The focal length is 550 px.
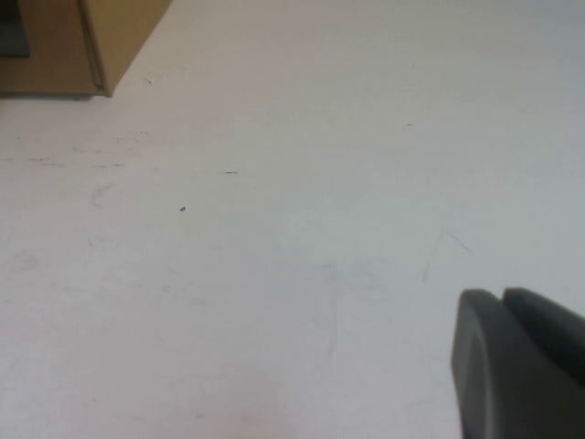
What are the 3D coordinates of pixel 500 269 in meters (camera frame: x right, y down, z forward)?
(0.123, 0.025, 0.318)

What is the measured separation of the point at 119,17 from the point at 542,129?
0.363 meters

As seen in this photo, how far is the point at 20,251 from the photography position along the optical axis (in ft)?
1.084

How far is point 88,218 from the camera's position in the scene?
354 millimetres

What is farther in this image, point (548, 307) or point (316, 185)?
point (316, 185)

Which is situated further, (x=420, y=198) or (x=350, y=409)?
(x=420, y=198)

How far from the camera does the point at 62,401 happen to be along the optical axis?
25.5 cm

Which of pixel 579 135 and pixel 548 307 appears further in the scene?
pixel 579 135

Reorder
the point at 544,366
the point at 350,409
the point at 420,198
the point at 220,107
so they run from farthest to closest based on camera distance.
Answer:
the point at 220,107 > the point at 420,198 > the point at 350,409 > the point at 544,366

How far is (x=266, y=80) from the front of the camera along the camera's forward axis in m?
0.497

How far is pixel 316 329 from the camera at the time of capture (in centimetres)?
28.5

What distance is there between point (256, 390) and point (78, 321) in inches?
4.06

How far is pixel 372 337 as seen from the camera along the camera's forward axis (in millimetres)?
281

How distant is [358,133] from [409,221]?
0.355ft

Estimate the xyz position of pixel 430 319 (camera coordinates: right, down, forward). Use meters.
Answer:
(0.076, 0.049, 0.290)

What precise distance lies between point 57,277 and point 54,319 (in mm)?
32

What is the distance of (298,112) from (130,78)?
0.163 meters

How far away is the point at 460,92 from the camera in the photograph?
477mm

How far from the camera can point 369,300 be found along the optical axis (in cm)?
30.0

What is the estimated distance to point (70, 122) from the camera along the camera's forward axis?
443mm

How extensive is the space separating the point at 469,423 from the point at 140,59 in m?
0.496

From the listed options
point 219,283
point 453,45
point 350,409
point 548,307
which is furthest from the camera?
point 453,45

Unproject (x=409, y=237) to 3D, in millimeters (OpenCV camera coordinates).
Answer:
(76, 7, 339)
